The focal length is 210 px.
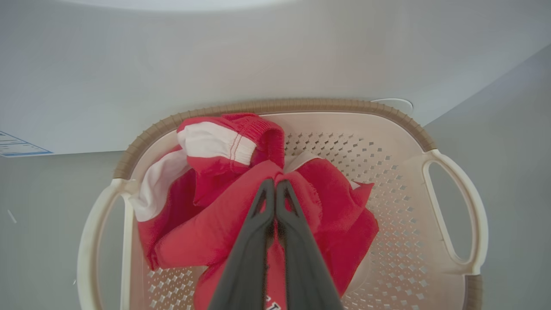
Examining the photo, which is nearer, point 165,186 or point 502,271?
point 165,186

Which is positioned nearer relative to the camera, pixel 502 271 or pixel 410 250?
pixel 410 250

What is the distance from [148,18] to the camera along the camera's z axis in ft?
0.406

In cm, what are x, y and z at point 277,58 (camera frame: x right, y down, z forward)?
(0.2, -6.7, 15.6)

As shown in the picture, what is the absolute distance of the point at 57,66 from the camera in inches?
5.37

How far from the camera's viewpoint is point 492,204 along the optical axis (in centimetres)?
36.3

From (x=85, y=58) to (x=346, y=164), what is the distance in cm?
26.2

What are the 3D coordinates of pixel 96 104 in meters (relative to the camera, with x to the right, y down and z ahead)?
(-0.157, -0.039, 0.181)

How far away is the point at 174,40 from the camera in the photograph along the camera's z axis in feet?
0.434

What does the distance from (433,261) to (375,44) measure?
0.197m

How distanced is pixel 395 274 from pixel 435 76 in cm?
20.5

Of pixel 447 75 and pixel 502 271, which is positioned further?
pixel 502 271

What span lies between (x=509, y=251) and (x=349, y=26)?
47.6 cm

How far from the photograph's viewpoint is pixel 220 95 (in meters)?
0.191

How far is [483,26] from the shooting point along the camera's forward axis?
0.477ft

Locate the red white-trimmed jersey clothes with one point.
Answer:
[207,227]

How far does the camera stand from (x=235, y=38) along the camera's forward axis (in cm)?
13.6

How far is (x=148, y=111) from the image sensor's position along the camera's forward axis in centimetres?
20.0
